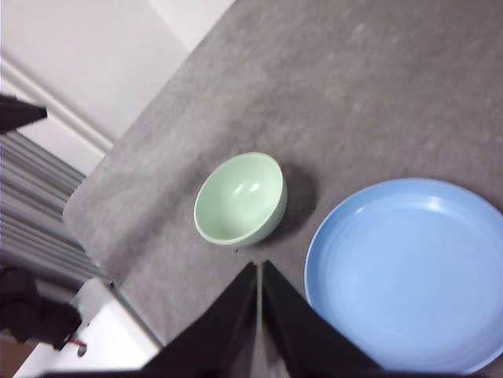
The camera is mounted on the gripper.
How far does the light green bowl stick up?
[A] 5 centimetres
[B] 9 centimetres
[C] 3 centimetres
A
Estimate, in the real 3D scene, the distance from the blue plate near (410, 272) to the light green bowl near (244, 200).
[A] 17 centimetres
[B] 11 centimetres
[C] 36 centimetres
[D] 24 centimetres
D
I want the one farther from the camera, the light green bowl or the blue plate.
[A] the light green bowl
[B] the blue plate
A
